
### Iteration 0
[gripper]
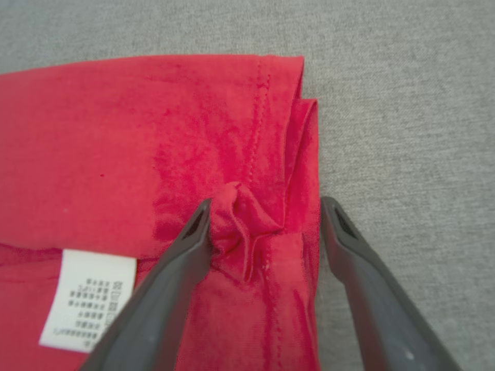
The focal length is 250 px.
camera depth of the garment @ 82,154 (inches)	4
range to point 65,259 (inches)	4

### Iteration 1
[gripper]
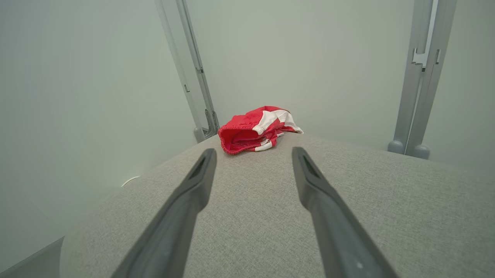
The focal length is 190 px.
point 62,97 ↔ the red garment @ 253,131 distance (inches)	26
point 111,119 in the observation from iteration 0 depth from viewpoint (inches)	4
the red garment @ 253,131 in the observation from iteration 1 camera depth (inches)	16
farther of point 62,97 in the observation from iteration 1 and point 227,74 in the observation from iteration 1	point 227,74 in the observation from iteration 1
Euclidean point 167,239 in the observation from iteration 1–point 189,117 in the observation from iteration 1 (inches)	36
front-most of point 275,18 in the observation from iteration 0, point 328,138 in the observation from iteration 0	point 328,138 in the observation from iteration 0
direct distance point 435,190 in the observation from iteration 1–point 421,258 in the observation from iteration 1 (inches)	4
